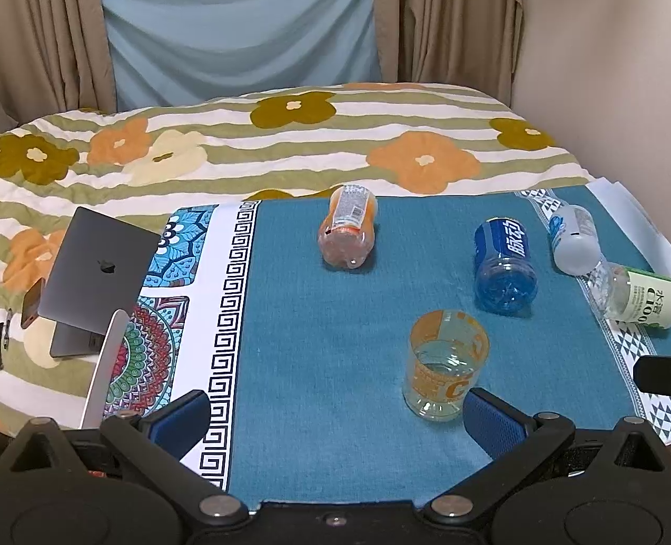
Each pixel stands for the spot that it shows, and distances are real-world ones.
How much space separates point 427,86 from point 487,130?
0.380 m

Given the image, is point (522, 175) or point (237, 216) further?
point (522, 175)

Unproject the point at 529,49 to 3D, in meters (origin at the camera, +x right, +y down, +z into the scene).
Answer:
(0.741, -0.881, 1.211)

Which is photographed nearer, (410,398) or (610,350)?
(410,398)

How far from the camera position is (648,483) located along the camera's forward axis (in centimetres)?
5.0

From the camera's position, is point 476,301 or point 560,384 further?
point 476,301

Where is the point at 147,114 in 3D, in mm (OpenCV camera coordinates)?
(-645, -560, 1173)

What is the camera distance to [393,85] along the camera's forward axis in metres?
1.308

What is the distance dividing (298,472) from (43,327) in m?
0.636

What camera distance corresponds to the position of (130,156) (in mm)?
1060

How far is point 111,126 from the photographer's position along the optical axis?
3.879 feet

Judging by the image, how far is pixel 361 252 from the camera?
0.414 metres

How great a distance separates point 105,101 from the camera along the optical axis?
1365mm

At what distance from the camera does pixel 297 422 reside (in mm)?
315

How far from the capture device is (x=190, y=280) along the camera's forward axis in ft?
1.431

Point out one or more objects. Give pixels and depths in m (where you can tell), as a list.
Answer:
- grey laptop [100, 280]: 0.625 m
- cup [445, 365]
- striped blanket [250, 149]: 1.009 m
- blue cloth [334, 296]: 0.411 m

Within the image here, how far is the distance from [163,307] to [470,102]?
124.0 centimetres

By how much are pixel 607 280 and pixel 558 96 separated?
3.624 feet
